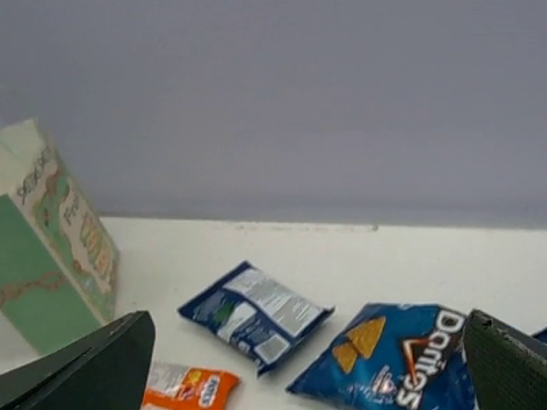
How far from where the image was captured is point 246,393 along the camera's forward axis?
65.0 centimetres

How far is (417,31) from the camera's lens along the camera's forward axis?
0.687m

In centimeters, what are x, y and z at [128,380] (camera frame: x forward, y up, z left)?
(12.9, -4.3, 3.5)

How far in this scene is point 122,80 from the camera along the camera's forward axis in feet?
2.927

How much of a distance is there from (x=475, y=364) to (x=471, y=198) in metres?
0.723

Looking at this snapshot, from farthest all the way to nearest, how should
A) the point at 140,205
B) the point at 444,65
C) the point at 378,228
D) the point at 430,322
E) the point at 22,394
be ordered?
1. the point at 140,205
2. the point at 378,228
3. the point at 444,65
4. the point at 430,322
5. the point at 22,394

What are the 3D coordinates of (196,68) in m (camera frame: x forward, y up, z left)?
(0.832, 0.204, 0.115)

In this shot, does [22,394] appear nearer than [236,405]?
Yes

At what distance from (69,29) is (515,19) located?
0.647 m

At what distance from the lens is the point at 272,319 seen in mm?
693

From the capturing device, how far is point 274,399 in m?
0.632

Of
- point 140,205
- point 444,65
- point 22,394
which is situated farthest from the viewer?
point 140,205

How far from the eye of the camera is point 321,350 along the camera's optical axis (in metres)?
0.672

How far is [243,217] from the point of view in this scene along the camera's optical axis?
993 millimetres

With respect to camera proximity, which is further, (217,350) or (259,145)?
(259,145)

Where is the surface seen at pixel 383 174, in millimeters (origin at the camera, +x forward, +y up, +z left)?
(835, 47, -173)

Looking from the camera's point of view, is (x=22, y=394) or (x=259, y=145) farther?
(x=259, y=145)

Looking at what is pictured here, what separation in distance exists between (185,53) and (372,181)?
344 millimetres

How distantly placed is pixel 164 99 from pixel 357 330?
19.47 inches

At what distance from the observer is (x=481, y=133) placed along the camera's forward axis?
0.740 m

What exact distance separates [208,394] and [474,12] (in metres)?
0.568

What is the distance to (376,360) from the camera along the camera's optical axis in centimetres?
57.2

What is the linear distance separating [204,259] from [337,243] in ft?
0.721
